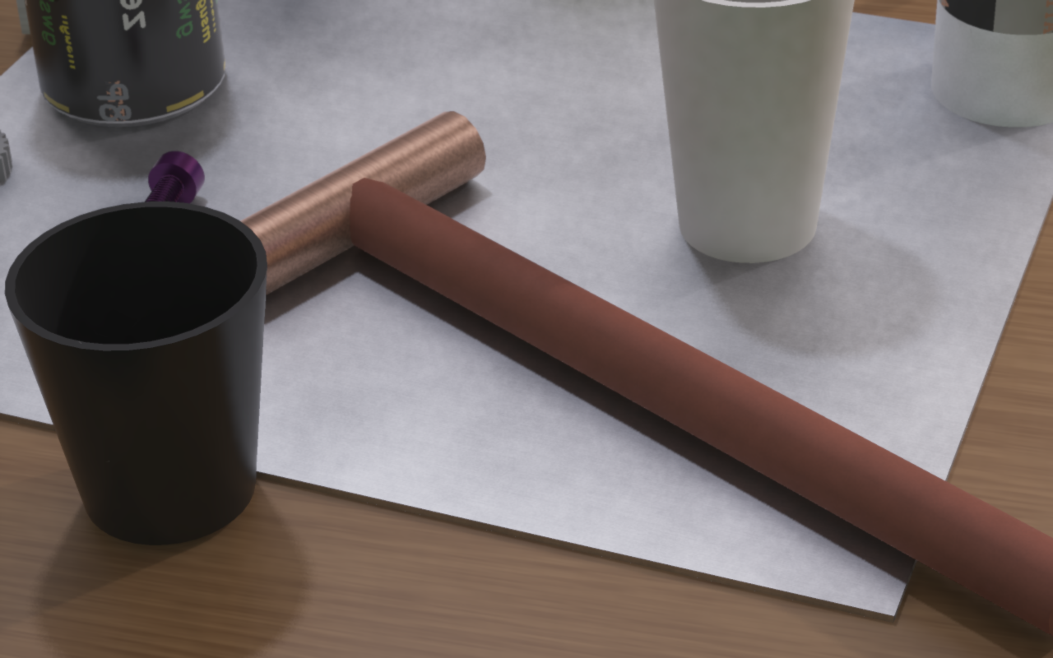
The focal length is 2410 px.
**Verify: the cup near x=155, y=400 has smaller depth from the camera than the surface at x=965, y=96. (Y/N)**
Y.

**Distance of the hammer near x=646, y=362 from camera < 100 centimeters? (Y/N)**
Y.

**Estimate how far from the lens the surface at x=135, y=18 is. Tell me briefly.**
91.2 centimeters from the camera.

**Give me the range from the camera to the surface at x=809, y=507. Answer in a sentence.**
Its depth is about 74.5 centimeters.

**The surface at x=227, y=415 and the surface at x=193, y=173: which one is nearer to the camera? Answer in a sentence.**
The surface at x=227, y=415 is in front.

